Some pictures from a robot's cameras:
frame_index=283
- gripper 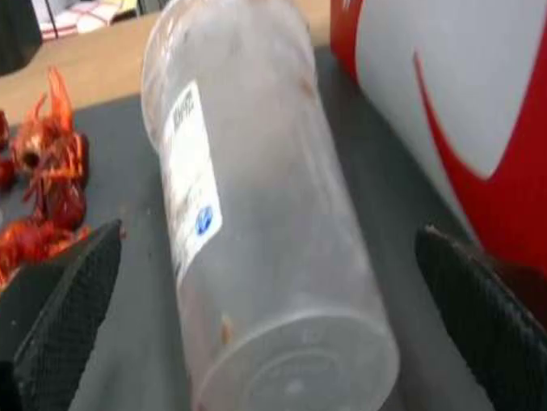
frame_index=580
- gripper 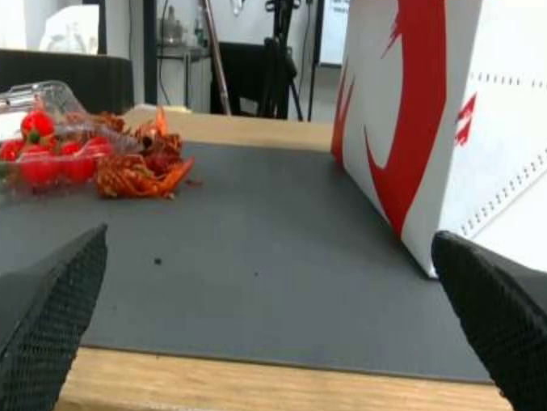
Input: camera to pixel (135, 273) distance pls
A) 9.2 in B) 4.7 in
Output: A
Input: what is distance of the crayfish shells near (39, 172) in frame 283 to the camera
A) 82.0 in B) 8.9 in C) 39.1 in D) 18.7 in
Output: B
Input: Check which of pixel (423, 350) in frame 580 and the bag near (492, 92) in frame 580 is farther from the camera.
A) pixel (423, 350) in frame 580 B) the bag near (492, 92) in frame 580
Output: B
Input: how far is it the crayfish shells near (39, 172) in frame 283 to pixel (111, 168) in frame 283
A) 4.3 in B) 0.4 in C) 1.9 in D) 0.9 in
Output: C
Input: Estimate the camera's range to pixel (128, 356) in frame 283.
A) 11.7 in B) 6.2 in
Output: B
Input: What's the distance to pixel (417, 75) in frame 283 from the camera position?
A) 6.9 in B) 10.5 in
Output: A
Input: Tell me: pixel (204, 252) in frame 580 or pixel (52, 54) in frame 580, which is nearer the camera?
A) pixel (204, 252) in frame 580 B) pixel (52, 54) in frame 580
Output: A
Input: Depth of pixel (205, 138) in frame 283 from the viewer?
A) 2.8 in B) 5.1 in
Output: B
